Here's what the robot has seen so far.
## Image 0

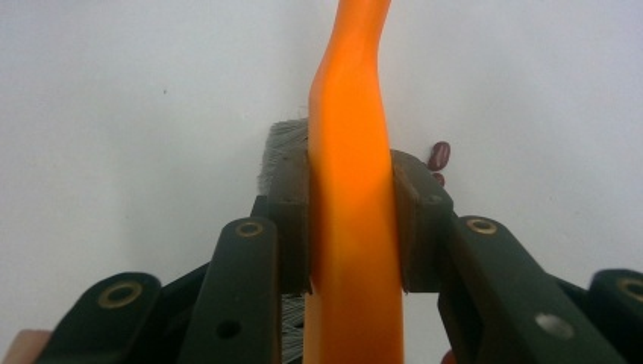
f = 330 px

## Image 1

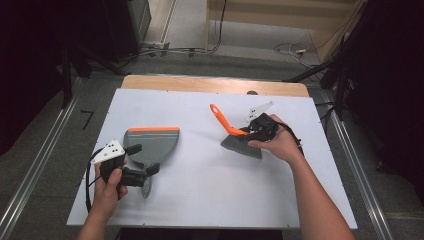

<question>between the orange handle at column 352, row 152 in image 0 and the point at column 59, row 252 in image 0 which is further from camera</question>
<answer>the point at column 59, row 252 in image 0</answer>
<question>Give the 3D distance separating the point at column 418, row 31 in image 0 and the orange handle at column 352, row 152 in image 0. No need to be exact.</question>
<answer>13 centimeters</answer>
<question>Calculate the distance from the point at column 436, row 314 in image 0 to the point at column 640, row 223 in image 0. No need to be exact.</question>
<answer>10 centimeters</answer>
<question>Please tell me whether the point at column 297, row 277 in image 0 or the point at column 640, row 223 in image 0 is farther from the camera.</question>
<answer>the point at column 640, row 223 in image 0</answer>
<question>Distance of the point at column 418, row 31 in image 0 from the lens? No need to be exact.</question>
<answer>18 centimeters</answer>
